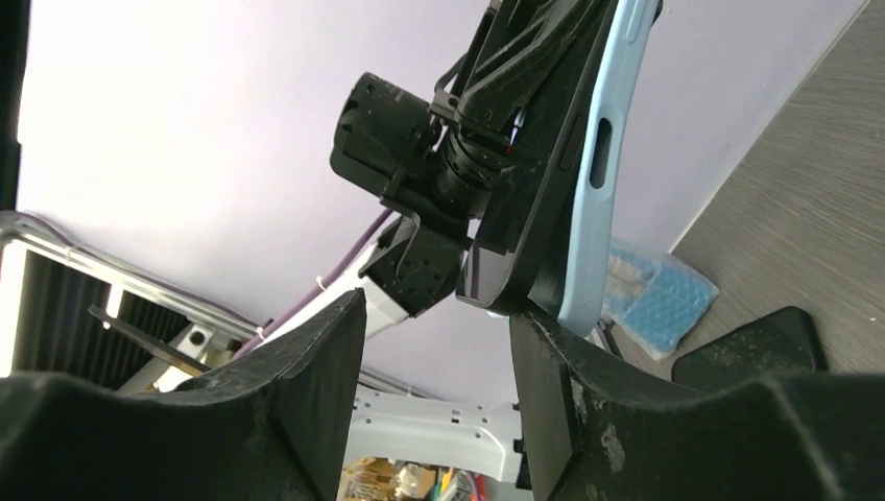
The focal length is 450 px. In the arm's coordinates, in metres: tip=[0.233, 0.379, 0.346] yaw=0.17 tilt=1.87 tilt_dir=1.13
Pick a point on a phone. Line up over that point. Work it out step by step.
Phone: at (532, 209)
Spot straight below the gripper: below the picture
Error right in the picture ≈ 0.043 m
Error up in the picture ≈ -0.011 m, ignoring height (the point only appears above the landing spot because of the viewpoint)
Picture right, in the arm's axes = (cos(yaw), sin(yaw)) = (cos(0.17), sin(0.17)) = (0.986, 0.169)
Picture up, in the arm's axes = (-sin(yaw), cos(yaw)) = (-0.169, 0.986)
Move = error right · picture right + error up · picture up = 0.043 · (0.986, 0.169) + (-0.011) · (-0.169, 0.986) = (0.044, -0.004) m
New position = tip + move = (0.233, 0.379) + (0.044, -0.004) = (0.277, 0.375) m
Length of the move = √(0.044² + (-0.004)²) = 0.044 m
Lined up to begin with (within 0.02 m)? 0.044 ≥ 0.02, so no
